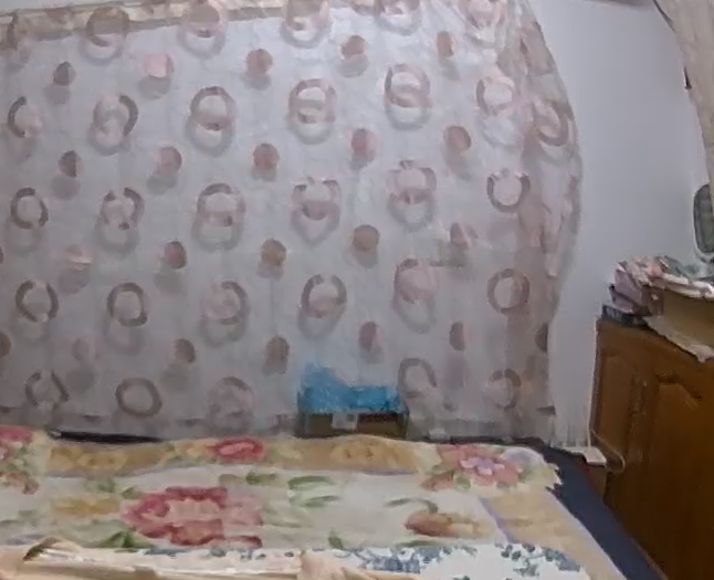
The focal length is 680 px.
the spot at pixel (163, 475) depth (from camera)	1.33 metres
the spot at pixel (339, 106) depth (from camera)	2.16 metres
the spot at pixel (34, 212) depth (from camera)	2.08 metres
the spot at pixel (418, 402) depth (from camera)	2.21 metres
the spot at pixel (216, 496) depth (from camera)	1.24 metres
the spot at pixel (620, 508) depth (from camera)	2.04 metres
